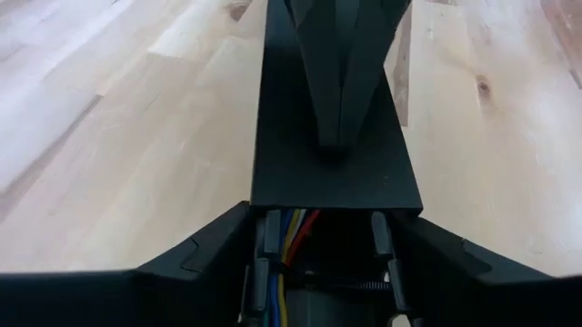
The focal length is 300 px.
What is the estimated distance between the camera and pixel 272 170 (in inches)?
3.78

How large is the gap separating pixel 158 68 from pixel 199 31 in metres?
0.047

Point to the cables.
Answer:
(293,226)

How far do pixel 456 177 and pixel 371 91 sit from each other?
0.086m

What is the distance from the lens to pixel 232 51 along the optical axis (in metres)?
0.198

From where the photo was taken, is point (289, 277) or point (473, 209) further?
point (473, 209)

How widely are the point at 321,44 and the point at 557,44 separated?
25.1 cm

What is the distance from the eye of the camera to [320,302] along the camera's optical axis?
0.098 m

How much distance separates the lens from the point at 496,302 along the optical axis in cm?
5.3

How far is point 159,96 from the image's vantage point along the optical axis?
0.169 m

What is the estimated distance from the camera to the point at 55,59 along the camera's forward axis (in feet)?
0.597

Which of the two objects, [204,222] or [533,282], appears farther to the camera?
[204,222]

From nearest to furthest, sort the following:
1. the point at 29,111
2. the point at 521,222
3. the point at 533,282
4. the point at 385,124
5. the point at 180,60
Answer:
the point at 533,282, the point at 385,124, the point at 521,222, the point at 29,111, the point at 180,60

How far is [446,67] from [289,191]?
17.4 centimetres

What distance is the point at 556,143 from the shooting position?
16.7cm

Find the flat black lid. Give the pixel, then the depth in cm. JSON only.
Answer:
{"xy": [332, 173], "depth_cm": 9.5}

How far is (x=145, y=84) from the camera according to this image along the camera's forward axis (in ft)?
0.572

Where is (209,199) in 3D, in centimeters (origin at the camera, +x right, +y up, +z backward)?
(-3.8, -1.5, -13.3)

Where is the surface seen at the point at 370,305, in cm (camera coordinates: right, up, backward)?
(2.6, -4.8, -10.1)
